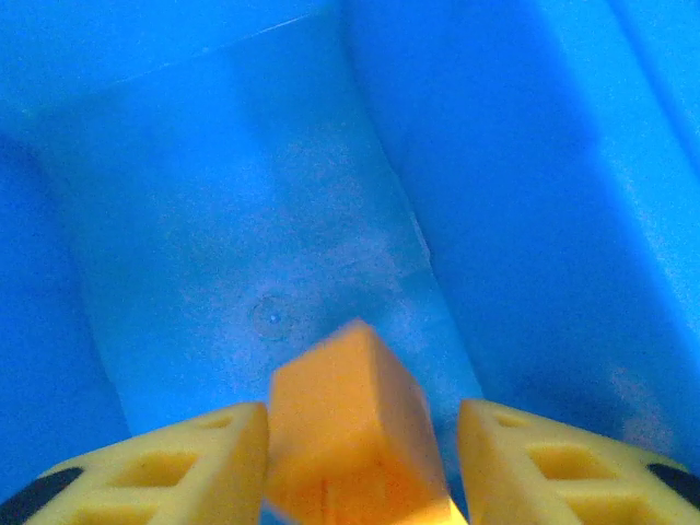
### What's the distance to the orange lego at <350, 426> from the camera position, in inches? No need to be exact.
3 inches.

